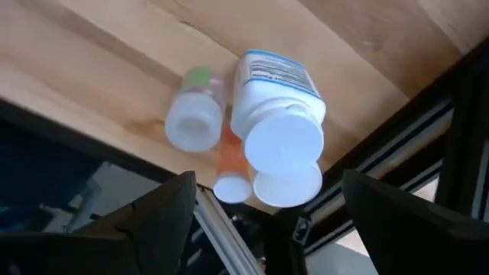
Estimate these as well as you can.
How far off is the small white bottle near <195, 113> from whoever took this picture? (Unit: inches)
5.8 in
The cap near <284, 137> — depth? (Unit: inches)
4.9 in
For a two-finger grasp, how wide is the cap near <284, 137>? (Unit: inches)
1.5 in
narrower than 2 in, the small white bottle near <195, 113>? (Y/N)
Y
